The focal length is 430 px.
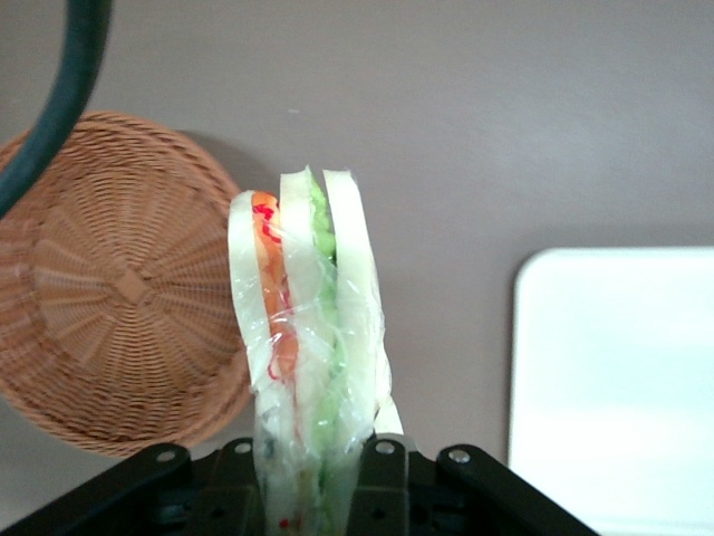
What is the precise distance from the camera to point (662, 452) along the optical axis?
1.238 ft

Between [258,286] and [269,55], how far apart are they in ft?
1.004

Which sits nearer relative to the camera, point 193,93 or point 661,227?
point 661,227

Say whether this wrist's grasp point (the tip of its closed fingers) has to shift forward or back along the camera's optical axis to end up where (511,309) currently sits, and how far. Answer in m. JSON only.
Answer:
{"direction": "forward", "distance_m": 0.213}

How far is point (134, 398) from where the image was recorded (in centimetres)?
41.8

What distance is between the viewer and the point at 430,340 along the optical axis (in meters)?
0.390

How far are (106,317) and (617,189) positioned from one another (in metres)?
0.468

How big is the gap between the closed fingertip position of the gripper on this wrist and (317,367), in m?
0.052

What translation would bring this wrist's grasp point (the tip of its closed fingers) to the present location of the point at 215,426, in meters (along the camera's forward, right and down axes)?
(0.199, -0.109, 0.075)

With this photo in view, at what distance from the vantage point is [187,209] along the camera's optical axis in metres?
0.380

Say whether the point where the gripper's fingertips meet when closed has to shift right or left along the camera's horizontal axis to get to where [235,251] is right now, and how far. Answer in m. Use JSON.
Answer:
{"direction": "left", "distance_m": 0.027}

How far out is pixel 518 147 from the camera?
35.6 cm

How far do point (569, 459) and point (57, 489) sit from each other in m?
0.524

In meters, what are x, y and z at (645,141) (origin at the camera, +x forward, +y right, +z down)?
(0.344, 0.229, -0.106)

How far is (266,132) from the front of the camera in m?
0.378

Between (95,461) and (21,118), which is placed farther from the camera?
(95,461)

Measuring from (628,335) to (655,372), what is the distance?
0.040 meters

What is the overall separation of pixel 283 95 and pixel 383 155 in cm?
10.0

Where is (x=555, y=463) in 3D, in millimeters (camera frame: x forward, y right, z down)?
(389, 176, 172)

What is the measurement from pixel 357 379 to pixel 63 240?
40.0 cm

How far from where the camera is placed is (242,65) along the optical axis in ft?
1.218

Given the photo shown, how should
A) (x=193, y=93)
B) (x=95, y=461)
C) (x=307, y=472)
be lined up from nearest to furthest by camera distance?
(x=307, y=472)
(x=193, y=93)
(x=95, y=461)

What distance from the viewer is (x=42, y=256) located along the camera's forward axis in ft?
1.333

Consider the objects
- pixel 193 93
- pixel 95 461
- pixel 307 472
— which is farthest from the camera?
pixel 95 461

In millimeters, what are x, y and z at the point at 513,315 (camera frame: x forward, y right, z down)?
(377, 134, 36)

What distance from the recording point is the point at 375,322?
0.130m

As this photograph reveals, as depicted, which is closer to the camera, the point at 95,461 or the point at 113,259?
the point at 113,259
